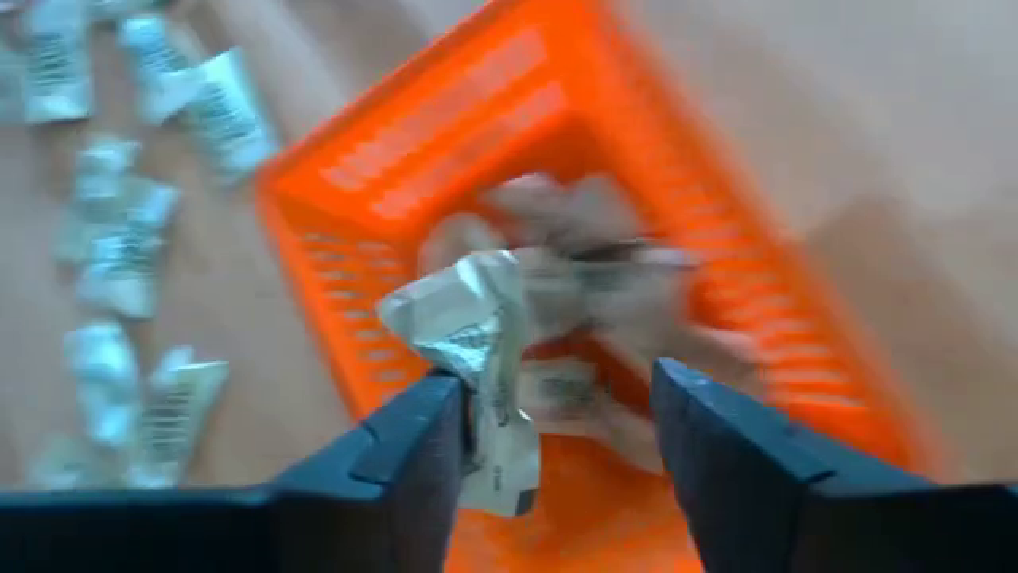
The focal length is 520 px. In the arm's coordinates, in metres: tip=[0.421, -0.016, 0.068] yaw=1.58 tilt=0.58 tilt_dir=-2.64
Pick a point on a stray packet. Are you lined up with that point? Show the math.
Stray packet: pixel (54, 26)
Spot straight below the gripper: (609, 374)
Offset right in the picture ≈ -0.272 m
Offset up in the picture ≈ 0.172 m
Picture right, in the arm's axes = (cos(yaw), sin(yaw)) = (cos(1.58), sin(1.58)) = (-0.009, 1.000)
Picture up, in the arm's axes = (-sin(yaw), cos(yaw)) = (-1.000, -0.009)
Move = offset right * picture right + offset up * picture up = -0.272 * (-0.009, 1.000) + 0.172 * (-1.000, -0.009) = (-0.170, -0.274) m
New position = tip + move = (0.421, -0.016) + (-0.170, -0.274) = (0.251, -0.290) m
Distance to move = sqrt((-0.170)^2 + (-0.274)^2) = 0.322 m
Lined up (within 0.02 m)? 0.322 >= 0.02, so no
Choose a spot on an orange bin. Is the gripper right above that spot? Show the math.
Orange bin: pixel (532, 94)
Spot straight below the gripper: (609, 374)
Offset right in the picture ≈ -0.020 m
Offset up in the picture ≈ 0.091 m
Picture right, in the arm's axes = (cos(yaw), sin(yaw)) = (cos(1.58), sin(1.58)) = (-0.009, 1.000)
Picture up, in the arm's axes = (-sin(yaw), cos(yaw)) = (-1.000, -0.009)
Move = offset right * picture right + offset up * picture up = -0.020 * (-0.009, 1.000) + 0.091 * (-1.000, -0.009) = (-0.091, -0.021) m
New position = tip + move = (0.421, -0.016) + (-0.091, -0.021) = (0.330, -0.037) m
Distance to move = sqrt((-0.091)^2 + (-0.021)^2) = 0.093 m
Lined up (within 0.02 m)? 0.093 >= 0.02, so no
